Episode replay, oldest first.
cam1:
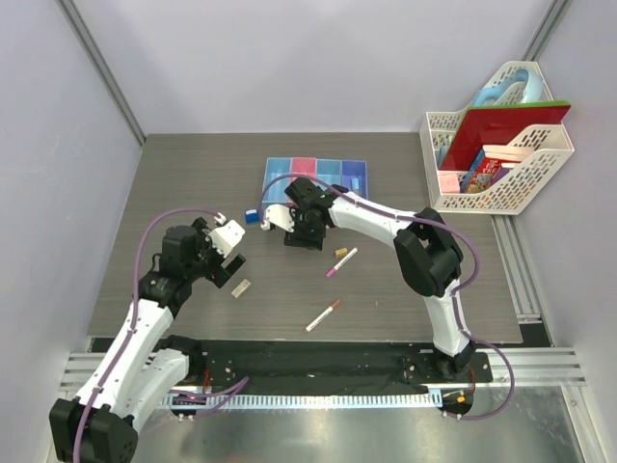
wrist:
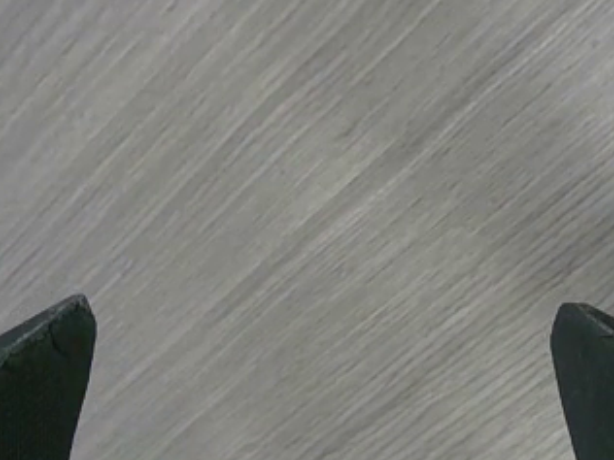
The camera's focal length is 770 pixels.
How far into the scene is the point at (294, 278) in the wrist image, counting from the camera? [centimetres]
Approx. 28.5 cm
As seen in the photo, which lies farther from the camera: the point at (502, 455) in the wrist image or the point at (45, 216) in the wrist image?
The point at (45, 216) in the wrist image
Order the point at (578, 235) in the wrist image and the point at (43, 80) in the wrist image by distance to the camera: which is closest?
The point at (578, 235) in the wrist image
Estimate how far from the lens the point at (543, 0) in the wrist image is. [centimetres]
Approx. 24.5 cm
